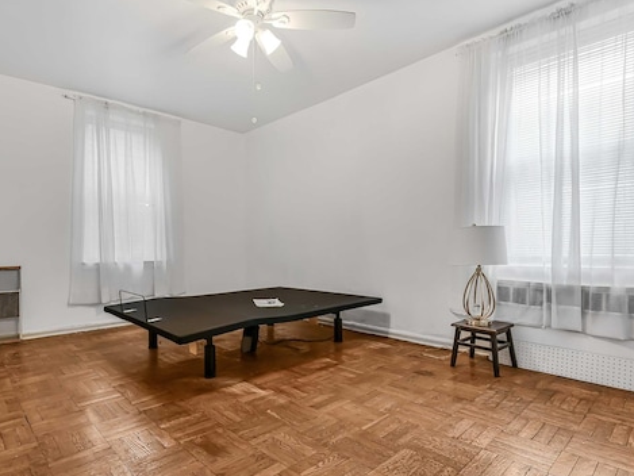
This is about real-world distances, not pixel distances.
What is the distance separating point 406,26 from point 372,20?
297mm

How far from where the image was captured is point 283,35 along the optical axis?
10.1 feet

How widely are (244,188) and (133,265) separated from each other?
206 cm

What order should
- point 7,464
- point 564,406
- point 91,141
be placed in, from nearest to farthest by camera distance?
point 7,464, point 564,406, point 91,141

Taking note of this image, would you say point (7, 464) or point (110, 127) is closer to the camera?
point (7, 464)

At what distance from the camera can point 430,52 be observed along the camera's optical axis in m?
3.48

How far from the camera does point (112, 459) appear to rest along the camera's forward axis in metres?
1.48

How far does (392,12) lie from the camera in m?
2.85

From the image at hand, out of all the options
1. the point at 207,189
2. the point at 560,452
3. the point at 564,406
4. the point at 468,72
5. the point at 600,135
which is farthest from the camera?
the point at 207,189

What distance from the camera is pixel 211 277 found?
5102 millimetres

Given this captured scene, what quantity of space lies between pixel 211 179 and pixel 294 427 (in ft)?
13.4

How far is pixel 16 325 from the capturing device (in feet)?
11.2

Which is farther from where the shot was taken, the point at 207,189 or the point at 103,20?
the point at 207,189

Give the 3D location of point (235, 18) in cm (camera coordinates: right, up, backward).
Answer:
(-60, 158, -271)

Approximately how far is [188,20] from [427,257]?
281cm

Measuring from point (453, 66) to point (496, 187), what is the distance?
118 centimetres

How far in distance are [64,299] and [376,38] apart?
398cm

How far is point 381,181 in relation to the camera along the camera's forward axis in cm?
389

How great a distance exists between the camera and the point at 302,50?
3314 millimetres

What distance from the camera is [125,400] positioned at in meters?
2.08

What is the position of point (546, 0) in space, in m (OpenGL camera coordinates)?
(1.60, 1.66, -2.82)

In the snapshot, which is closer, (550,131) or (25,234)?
(550,131)

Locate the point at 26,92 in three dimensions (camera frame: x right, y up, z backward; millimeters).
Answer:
(-2967, 1475, -3614)
